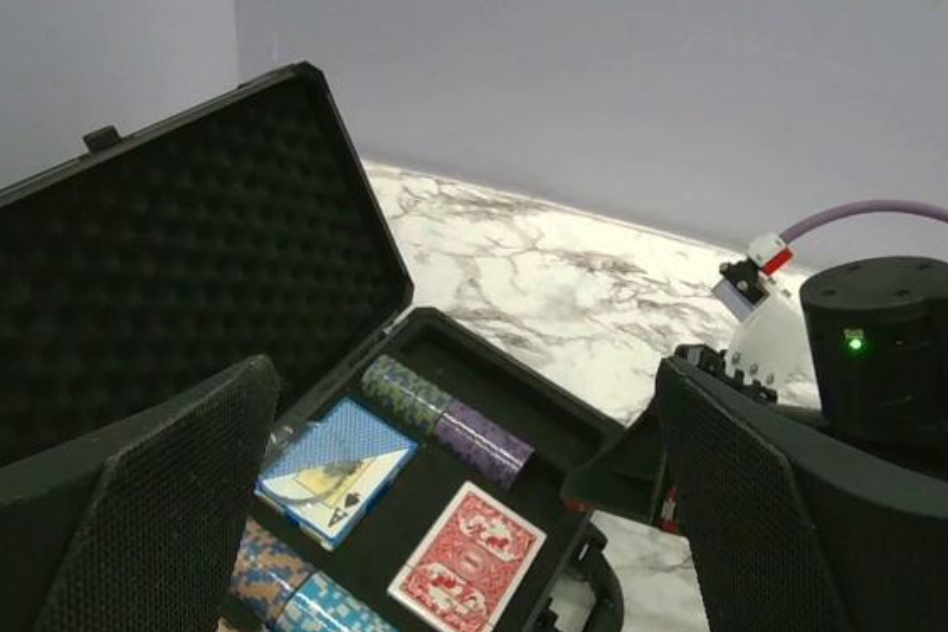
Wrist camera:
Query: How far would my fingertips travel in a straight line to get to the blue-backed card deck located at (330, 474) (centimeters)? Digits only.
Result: 31.4
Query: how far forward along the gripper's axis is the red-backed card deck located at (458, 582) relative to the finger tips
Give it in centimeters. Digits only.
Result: 4.0
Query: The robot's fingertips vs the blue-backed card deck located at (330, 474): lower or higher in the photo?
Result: higher
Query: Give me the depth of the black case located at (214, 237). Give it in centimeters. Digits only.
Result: 44.1
